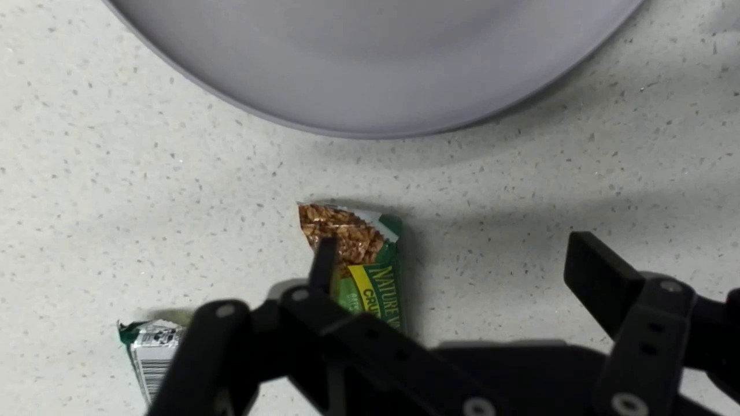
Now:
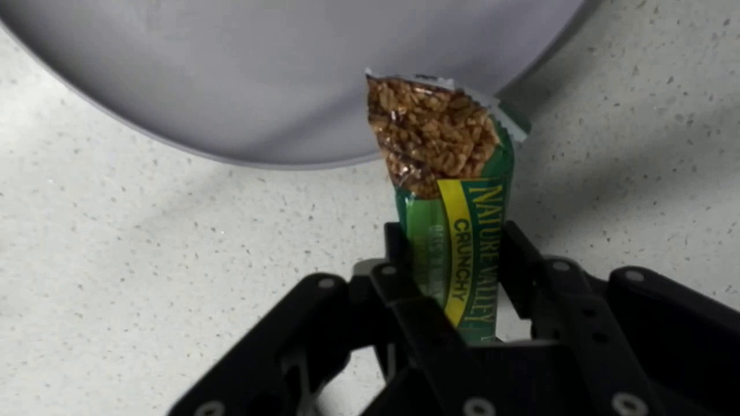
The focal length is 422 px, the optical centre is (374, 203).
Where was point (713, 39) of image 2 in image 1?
[656, 131]
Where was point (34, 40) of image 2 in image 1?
out of view
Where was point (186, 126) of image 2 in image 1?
[183, 44]
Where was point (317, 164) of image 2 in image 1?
[302, 125]
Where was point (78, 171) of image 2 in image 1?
[45, 49]
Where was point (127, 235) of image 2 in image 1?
[76, 133]
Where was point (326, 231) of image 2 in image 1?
[284, 191]
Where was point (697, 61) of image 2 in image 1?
[639, 145]
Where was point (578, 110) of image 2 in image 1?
[538, 154]
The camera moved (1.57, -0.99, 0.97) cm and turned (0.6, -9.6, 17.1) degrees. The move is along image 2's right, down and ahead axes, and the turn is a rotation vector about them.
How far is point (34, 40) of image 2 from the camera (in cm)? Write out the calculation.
In image 1: out of view, so can't triangulate
Depth ≈ 16.9 cm
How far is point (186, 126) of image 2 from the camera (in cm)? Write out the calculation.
In image 1: (183, 44)
Lens distortion: small
Corrected for the turn = (183, 44) rotated by (-0.6, 9.6, -17.1) degrees = (228, 108)
Shift in x = 228 - 186 = 42 px
Pixels from centre = 228 - 374 = -146 px
Depth = (focal length · move right - pixels from centre · move ahead) / shift = (422 · 1.57 - (-146) · 0.97) / 42 = (662.54 - (-141.62)) / 42 = 804.16 / 42 = 19.1 cm
